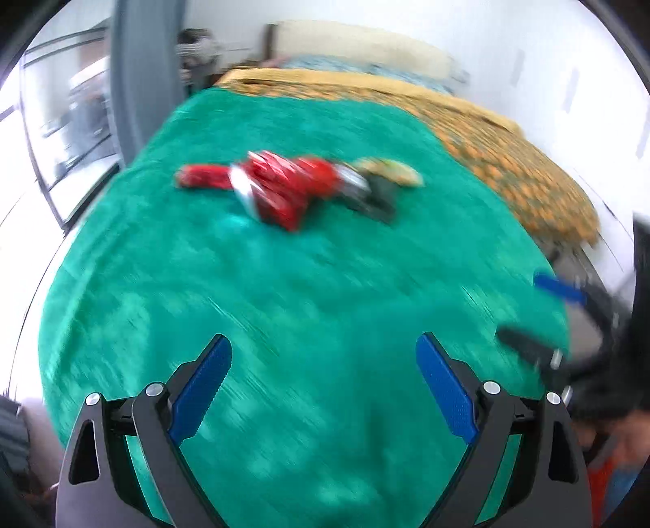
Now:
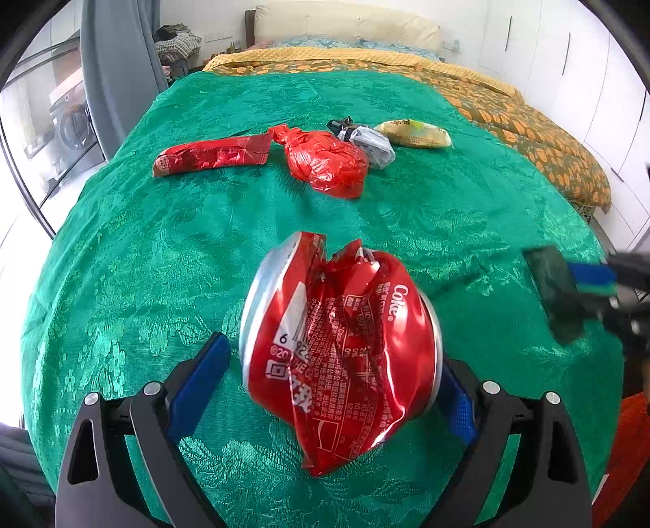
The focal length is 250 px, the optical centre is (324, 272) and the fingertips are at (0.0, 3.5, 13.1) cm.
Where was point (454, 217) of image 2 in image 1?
[404, 247]
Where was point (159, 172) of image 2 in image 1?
[180, 184]
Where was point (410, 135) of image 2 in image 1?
[385, 174]
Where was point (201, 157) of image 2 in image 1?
[216, 177]
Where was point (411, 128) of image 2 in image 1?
[386, 168]
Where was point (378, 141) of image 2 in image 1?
[353, 179]
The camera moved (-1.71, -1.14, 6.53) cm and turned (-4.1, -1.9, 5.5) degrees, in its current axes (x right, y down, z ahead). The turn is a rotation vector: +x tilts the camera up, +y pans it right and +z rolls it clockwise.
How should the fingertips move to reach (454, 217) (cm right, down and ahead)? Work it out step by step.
Same point in image 1: (404, 247)
Lens distortion: too large to triangulate
Depth by eye ≈ 17.5 cm
Right of the camera ≈ 10.3 cm
Down from the camera ≈ -4.3 cm
From the fingertips = (right, down, depth) − fingertips = (10.3, -4.3, 17.5) − (0.0, 3.5, 13.1) = (10.3, -7.8, 4.4) cm
Would the fingertips close on that exact spot? no
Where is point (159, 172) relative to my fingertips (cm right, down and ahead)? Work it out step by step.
Same point in image 1: (180, 184)
Lens distortion: too large to triangulate
Depth by eye ≈ 19.9 cm
Right of the camera ≈ -17.0 cm
Down from the camera ≈ -10.2 cm
From the fingertips = (right, down, depth) − fingertips = (-17.0, -10.2, 19.9) − (0.0, 3.5, 13.1) = (-17.0, -13.7, 6.8) cm
Would the fingertips close on that exact spot? no
